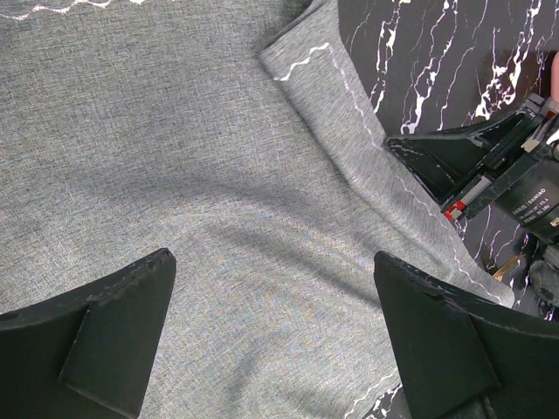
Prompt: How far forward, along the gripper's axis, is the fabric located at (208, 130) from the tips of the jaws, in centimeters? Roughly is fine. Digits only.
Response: 13

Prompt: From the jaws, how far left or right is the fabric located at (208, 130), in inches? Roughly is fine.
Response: left: 2

